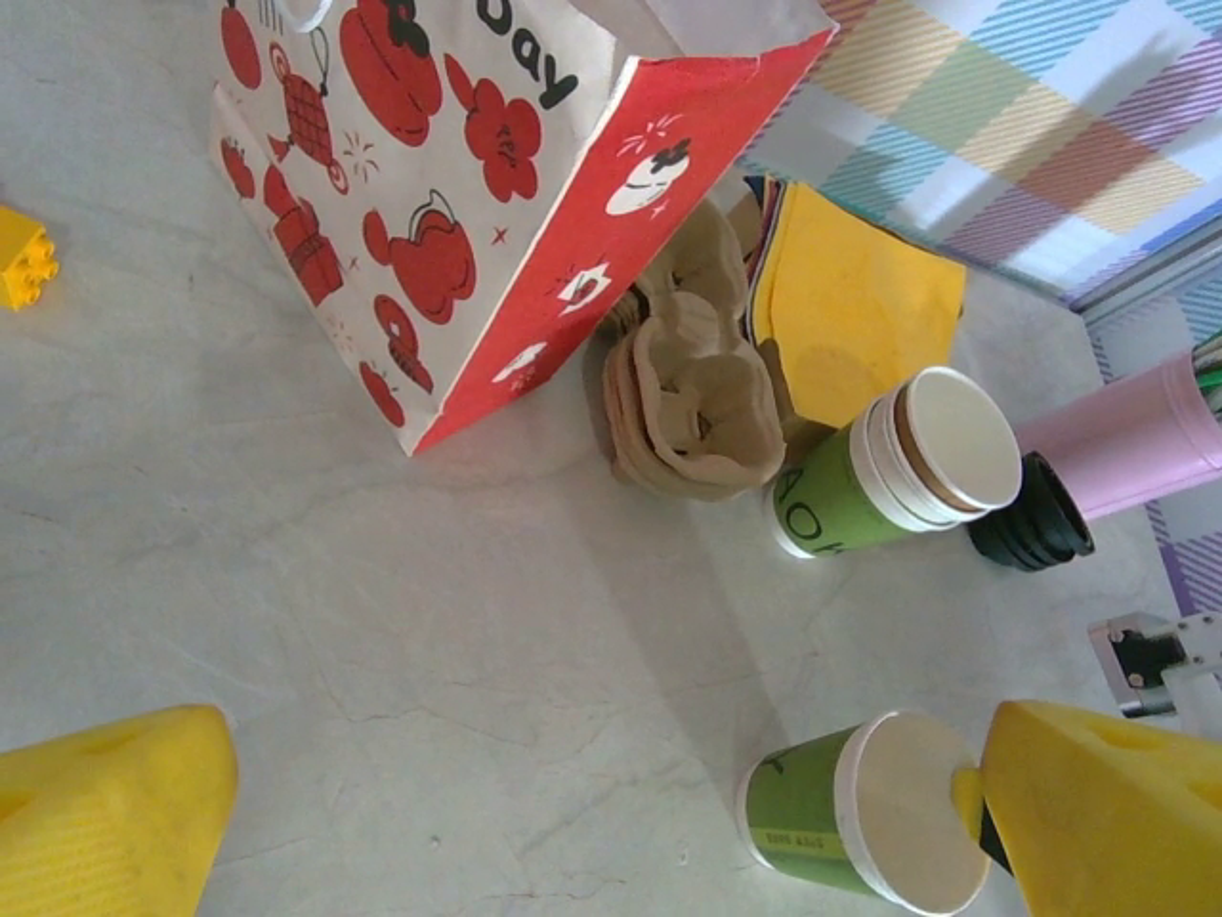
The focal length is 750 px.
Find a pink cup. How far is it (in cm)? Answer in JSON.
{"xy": [1138, 440], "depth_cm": 59.6}
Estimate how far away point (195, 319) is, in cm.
38.7
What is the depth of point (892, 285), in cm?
60.7
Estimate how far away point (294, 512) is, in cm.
37.3
